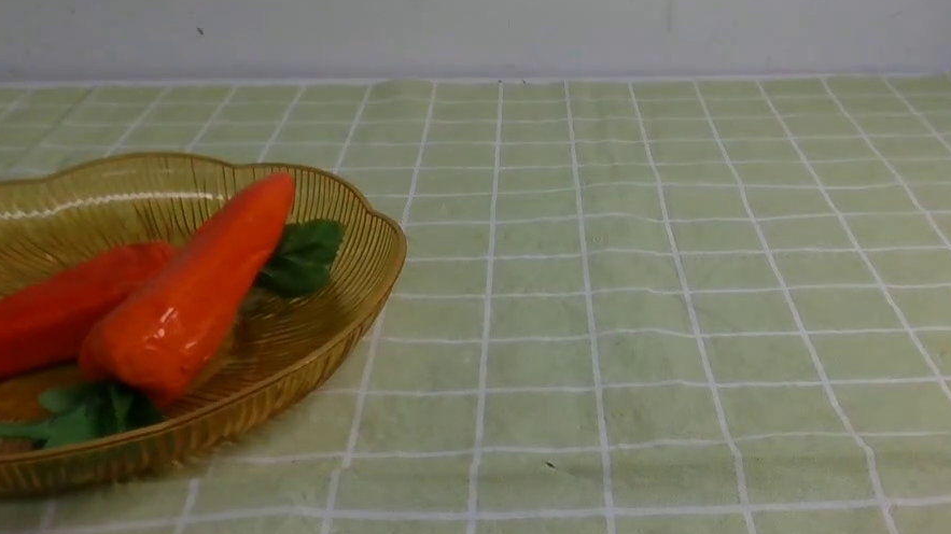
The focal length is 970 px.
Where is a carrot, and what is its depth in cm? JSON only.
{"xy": [17, 335], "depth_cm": 38.7}
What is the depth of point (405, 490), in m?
0.357
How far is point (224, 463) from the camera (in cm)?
36.7
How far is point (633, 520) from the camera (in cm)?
34.5
